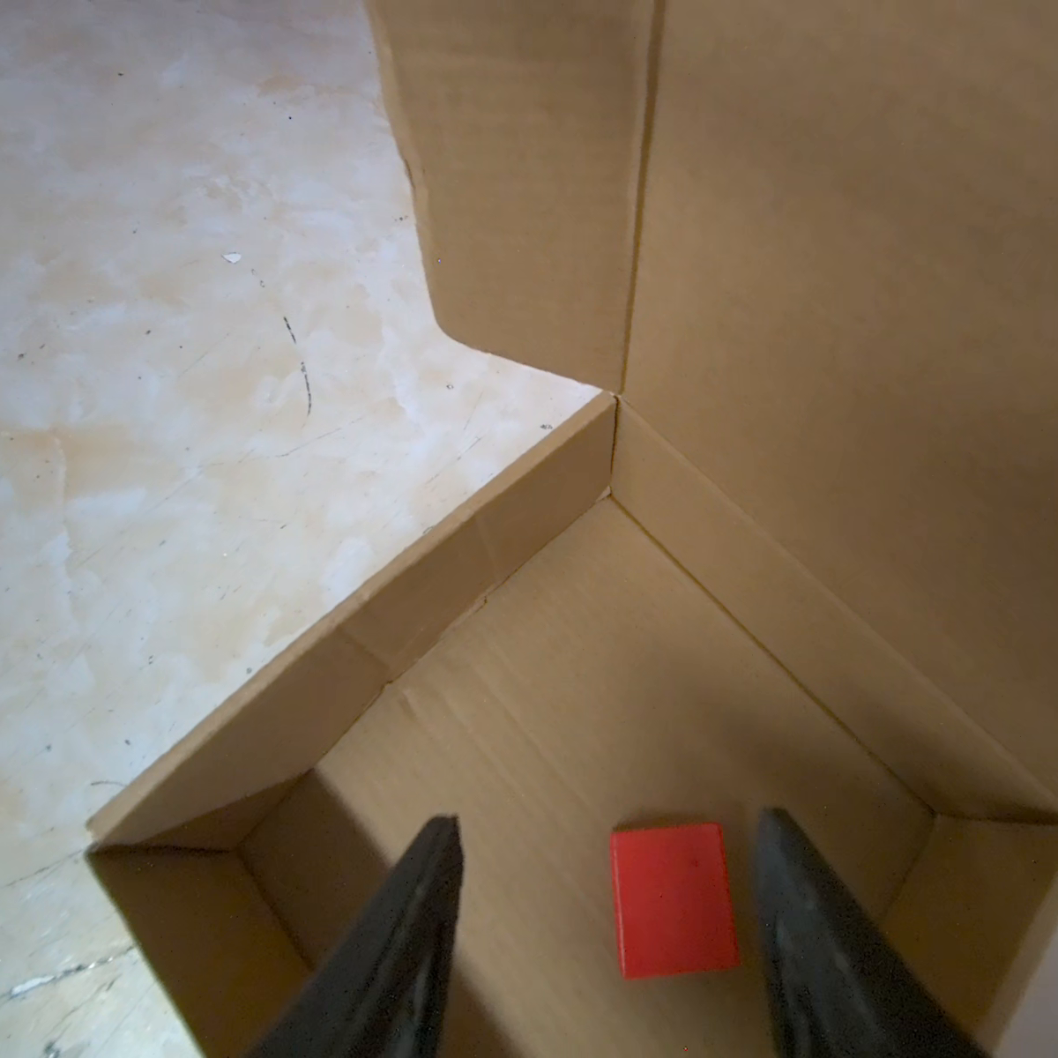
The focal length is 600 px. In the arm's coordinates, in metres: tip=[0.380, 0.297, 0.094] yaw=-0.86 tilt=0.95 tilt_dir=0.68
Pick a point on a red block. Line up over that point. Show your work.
Red block: at (668, 865)
Where the gripper would land: (578, 851)
Error right in the image ~ 0.024 m
Error up in the image ~ -0.003 m
Image right, in the arm's axes = (cos(yaw), sin(yaw)) = (cos(-0.86), sin(-0.86)) = (0.652, -0.758)
Image up, in the arm's axes = (-sin(yaw), cos(yaw)) = (0.758, 0.652)
Move = error right * image right + error up * image up = 0.024 * (0.652, -0.758) + (-0.003) * (0.758, 0.652) = (0.013, -0.020) m
Target = tip + move = (0.380, 0.297) + (0.013, -0.020) = (0.393, 0.277) m
Distance to move = sqrt(0.013**2 + (-0.020)**2) = 0.024 m
Lined up before the move (within 0.02 m)? 0.024 >= 0.02, so no
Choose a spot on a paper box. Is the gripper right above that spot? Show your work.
Paper box: at (986, 284)
Where the gripper would land: (578, 851)
Error right in the image ~ 0.049 m
Error up in the image ~ 0.061 m
Image right, in the arm's axes = (cos(yaw), sin(yaw)) = (cos(-0.86), sin(-0.86)) = (0.652, -0.758)
Image up, in the arm's axes = (-sin(yaw), cos(yaw)) = (0.758, 0.652)
Move = error right * image right + error up * image up = 0.049 * (0.652, -0.758) + 0.061 * (0.758, 0.652) = (0.078, 0.003) m
Target = tip + move = (0.380, 0.297) + (0.078, 0.003) = (0.458, 0.300) m
Distance to move = sqrt(0.078**2 + 0.003**2) = 0.078 m
Lined up (within 0.02 m)? 0.078 >= 0.02, so no
